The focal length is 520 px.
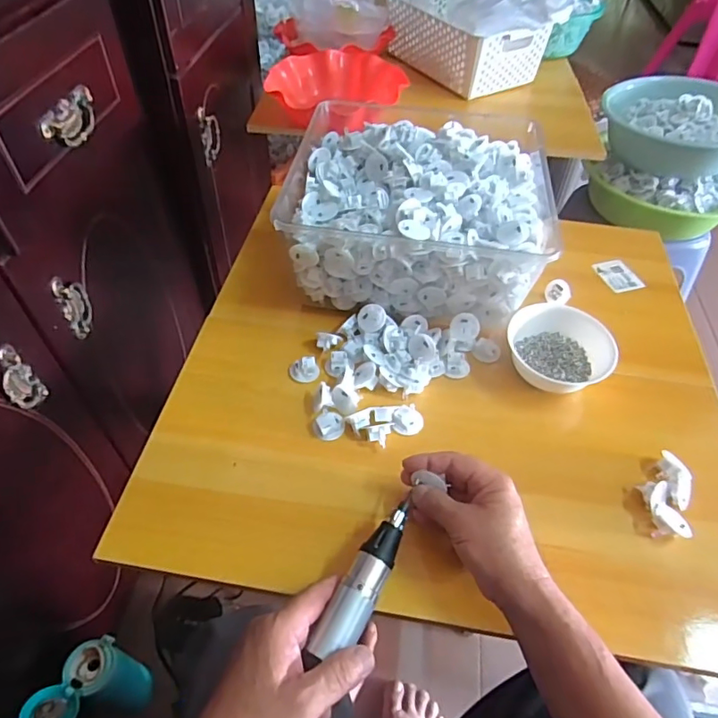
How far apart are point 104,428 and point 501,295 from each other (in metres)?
0.55

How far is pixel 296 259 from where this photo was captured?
0.57 meters

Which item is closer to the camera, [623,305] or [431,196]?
[431,196]

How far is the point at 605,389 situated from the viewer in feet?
1.99

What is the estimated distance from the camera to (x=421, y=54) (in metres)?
0.96

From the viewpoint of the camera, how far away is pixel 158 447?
51.8cm

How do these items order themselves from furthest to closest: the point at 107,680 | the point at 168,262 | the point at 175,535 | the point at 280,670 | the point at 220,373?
the point at 168,262, the point at 107,680, the point at 220,373, the point at 175,535, the point at 280,670

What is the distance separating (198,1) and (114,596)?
876 mm

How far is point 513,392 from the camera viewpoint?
59.6 centimetres

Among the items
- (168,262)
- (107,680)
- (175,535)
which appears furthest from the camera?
(168,262)

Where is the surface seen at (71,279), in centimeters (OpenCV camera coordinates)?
(-33.0, -9.1, 59.2)

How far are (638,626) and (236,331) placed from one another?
49.1 cm

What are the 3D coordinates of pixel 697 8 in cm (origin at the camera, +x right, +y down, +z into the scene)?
(103.0, -106.9, 158.7)

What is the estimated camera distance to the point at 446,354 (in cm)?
60.0

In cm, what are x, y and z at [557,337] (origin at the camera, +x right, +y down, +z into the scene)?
(23.2, -2.6, 61.4)

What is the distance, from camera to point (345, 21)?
0.92 meters

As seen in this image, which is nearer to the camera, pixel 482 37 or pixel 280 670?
pixel 280 670

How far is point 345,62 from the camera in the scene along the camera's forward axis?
0.88 m

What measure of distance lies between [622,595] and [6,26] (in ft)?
2.34

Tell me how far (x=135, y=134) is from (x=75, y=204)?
154 millimetres

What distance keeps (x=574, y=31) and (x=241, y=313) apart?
875 millimetres

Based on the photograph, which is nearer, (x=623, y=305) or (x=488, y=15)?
(x=623, y=305)

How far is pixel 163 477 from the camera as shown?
49.9cm
